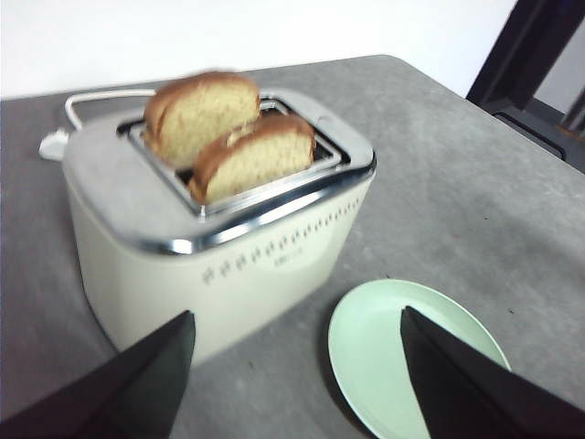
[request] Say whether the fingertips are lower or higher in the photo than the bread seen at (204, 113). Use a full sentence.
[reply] In the photo, the fingertips appear lower than the bread seen at (204, 113).
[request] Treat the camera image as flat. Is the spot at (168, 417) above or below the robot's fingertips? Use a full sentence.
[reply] In the camera image, the spot at (168, 417) is below the robot's fingertips.
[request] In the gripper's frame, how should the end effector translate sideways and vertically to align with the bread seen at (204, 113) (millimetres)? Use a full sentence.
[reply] To center the bread seen at (204, 113) on the tool axis, the gripper moves 77 mm to the left and 34 mm up.
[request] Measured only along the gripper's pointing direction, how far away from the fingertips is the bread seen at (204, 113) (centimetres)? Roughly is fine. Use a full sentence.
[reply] Along the tool axis, the bread seen at (204, 113) sits beyond the tool tip by 24 cm.
